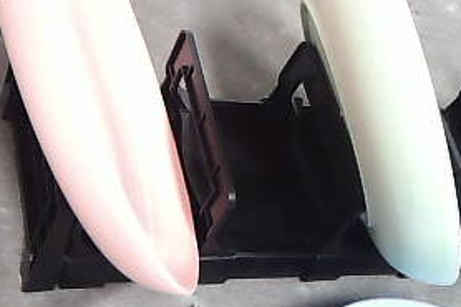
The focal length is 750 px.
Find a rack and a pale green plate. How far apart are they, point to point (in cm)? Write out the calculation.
Rack: at (257, 186), depth ≈ 44.4 cm
Pale green plate: at (382, 87), depth ≈ 29.9 cm
Difference across the image ≈ 3.7 cm
Depth difference = 44.4 − 29.9 = 14.5 cm
Straight-line distance = √(difference across the image² + depth difference²) = √(3.7² + 14.5²) = 15.0 cm
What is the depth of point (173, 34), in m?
0.494
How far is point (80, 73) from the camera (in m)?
0.267
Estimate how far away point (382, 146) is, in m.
0.311
